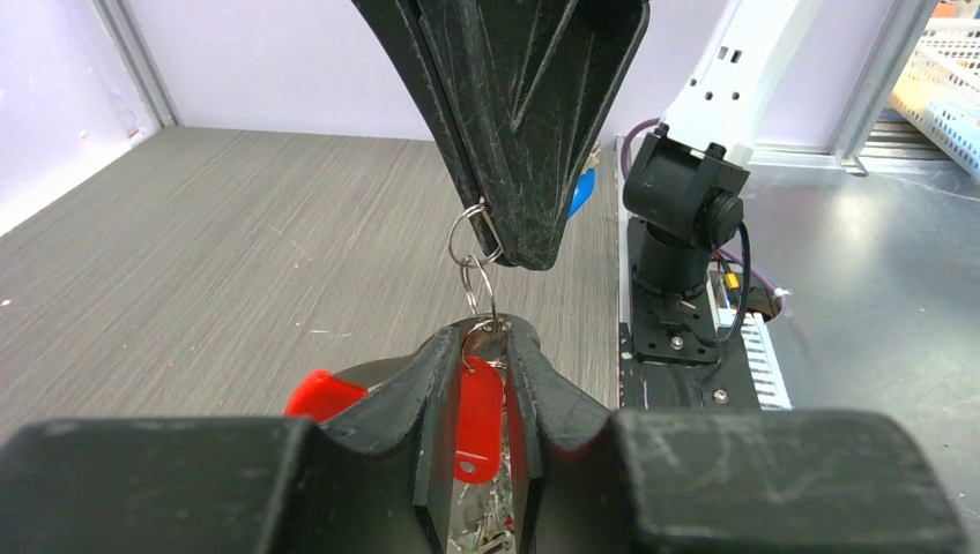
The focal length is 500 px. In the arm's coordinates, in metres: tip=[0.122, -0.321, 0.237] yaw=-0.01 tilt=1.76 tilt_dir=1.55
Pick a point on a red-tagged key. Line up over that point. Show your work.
Red-tagged key: at (481, 387)
Going straight down, the gripper lands at: (481, 339)
Offset right in the picture ≈ 0.000 m
Offset up in the picture ≈ -0.010 m
Picture right, in the arm's axes = (cos(yaw), sin(yaw)) = (cos(-0.01), sin(-0.01)) = (1.000, -0.010)
Picture up, in the arm's axes = (-sin(yaw), cos(yaw)) = (0.010, 1.000)
Move = offset right * picture right + offset up * picture up = 0.000 * (1.000, -0.010) + (-0.010) * (0.010, 1.000) = (0.000, -0.010) m
Target = tip + move = (0.122, -0.321) + (0.000, -0.010) = (0.122, -0.331) m
Length of the move = sqrt(0.000^2 + (-0.010)^2) = 0.010 m
Already lined up (within 0.02 m)? 0.010 < 0.02, so yes
